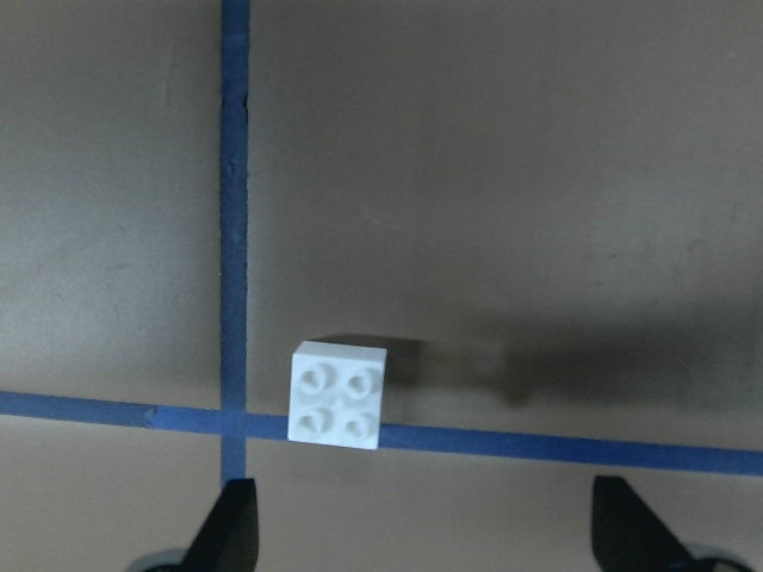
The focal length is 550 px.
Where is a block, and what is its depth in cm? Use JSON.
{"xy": [337, 378], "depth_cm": 18.9}
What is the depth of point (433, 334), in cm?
20.4
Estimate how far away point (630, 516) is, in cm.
12.4
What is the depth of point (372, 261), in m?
0.20
